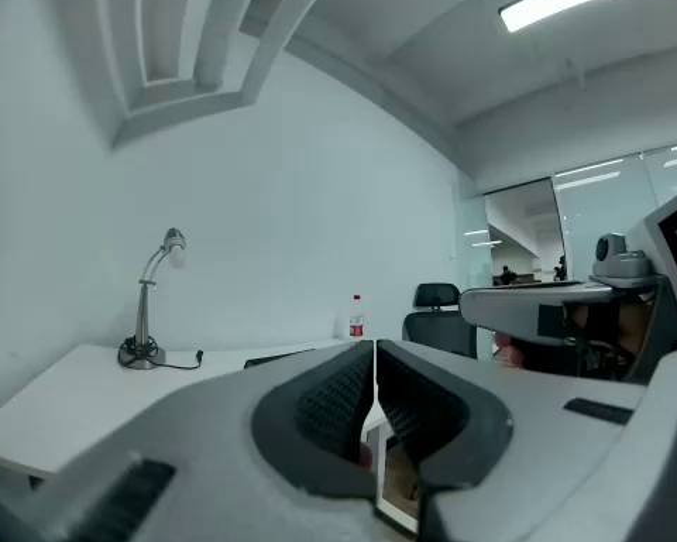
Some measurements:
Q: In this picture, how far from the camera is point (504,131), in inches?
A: Approximately 73.0 in.
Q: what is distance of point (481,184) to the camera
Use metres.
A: 2.188 m, roughly.
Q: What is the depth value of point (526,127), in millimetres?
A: Maybe 1618 mm.
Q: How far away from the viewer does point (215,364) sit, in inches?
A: Depth: 25.8 in.
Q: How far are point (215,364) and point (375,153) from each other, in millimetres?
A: I get 1425 mm.
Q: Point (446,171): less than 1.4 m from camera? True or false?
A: False.
